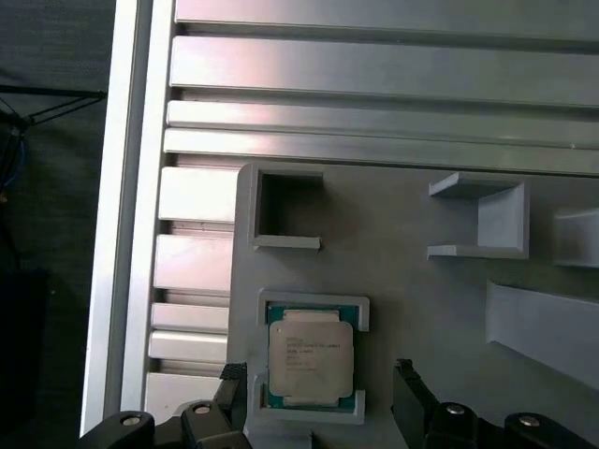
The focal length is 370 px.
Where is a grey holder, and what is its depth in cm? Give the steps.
Location: (504, 201)
Edge pixels: (477, 256), (479, 174)
Size in pixels = √((479 - 477)² + (256 - 174)²) = 82 px
Physical size ≈ 3.7 cm
Distance = focal length · physical size / size in pixels = 370 · 3.7 / 82 = 16.7 cm
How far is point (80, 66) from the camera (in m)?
1.130
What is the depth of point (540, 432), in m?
0.096
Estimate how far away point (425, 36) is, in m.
0.219
